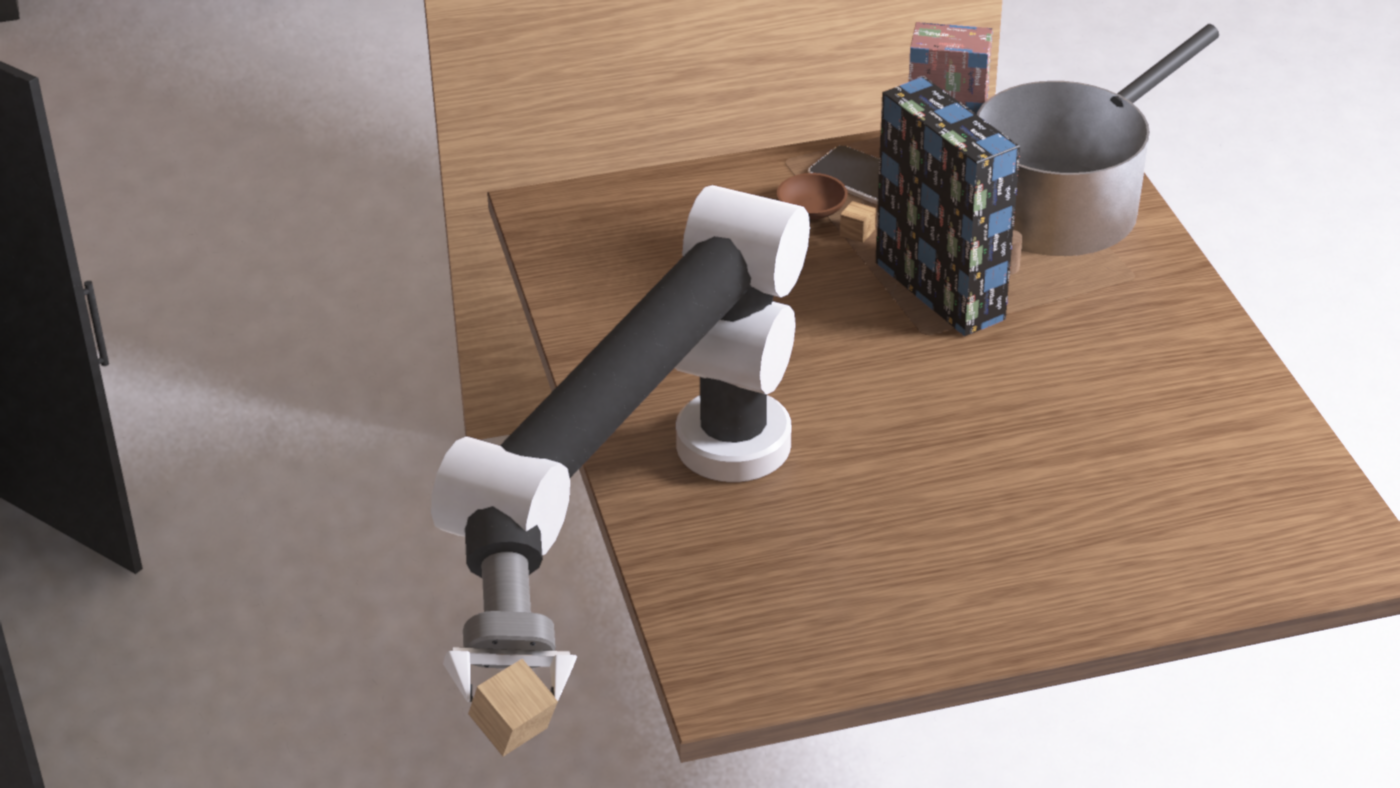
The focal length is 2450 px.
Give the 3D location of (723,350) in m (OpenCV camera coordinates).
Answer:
(0.023, -0.043, 2.435)

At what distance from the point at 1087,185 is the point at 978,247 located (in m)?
0.200

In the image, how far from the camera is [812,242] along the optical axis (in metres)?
2.854

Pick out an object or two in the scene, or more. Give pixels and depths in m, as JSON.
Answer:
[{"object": "bowl", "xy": [813, 194], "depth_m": 2.921}, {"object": "block", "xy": [857, 221], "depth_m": 2.836}]

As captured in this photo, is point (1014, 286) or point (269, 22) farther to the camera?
point (269, 22)

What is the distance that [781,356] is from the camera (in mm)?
2479

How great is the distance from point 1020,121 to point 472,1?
2.430ft

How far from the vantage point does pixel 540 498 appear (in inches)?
88.39

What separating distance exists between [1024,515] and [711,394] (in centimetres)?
34.0

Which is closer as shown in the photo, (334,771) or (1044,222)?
(1044,222)

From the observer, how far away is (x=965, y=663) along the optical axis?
2317mm

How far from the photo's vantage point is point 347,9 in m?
4.602

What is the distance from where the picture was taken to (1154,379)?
2.647 m

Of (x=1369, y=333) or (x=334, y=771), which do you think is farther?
(x=1369, y=333)

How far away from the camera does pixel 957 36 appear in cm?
287.3

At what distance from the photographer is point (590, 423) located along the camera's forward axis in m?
2.300

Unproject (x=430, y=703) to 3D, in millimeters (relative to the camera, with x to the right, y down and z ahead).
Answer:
(-352, 405, 3201)

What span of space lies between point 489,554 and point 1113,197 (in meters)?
0.940
